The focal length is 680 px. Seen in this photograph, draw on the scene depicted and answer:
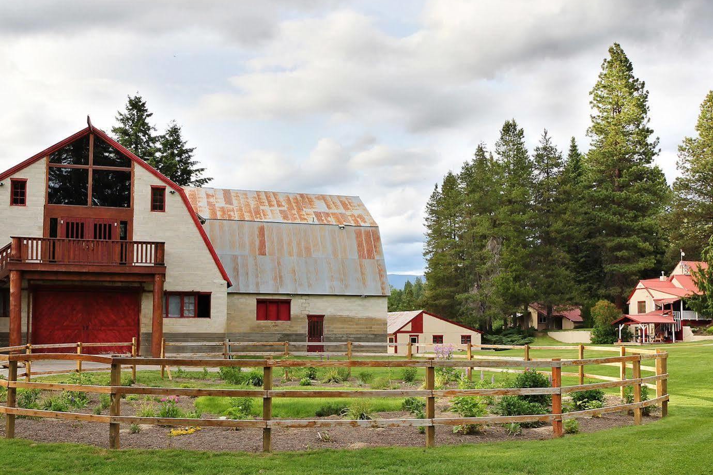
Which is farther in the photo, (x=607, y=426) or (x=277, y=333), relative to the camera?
(x=277, y=333)

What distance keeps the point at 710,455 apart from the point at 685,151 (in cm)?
6636

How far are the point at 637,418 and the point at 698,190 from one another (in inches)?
2439

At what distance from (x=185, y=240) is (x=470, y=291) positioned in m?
43.2

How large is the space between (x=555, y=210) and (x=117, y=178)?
152 ft

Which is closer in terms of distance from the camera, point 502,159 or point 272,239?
point 272,239

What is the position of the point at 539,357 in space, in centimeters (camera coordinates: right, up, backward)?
(813, -534, -3047)

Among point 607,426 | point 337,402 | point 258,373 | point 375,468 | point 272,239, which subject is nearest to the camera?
point 375,468

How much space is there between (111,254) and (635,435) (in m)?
21.1

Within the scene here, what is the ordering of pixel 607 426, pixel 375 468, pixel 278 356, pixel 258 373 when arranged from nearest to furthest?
pixel 375 468 → pixel 607 426 → pixel 258 373 → pixel 278 356

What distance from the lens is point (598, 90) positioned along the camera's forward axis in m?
68.4

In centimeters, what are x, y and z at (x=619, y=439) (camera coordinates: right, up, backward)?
(397, -304, -1034)

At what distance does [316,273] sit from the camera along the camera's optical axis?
35.4 m

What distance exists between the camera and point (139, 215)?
28.8 m

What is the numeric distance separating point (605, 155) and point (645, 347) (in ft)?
105

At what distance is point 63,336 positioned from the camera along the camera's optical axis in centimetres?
2710

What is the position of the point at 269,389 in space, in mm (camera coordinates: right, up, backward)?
(-1189, -2083, -9353)

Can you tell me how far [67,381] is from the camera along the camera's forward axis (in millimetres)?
15531

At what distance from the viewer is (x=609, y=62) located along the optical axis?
68.3m

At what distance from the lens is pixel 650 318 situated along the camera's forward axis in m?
48.6

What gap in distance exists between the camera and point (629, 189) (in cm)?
6311

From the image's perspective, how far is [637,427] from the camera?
11.5 metres

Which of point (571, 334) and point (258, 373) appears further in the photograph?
point (571, 334)
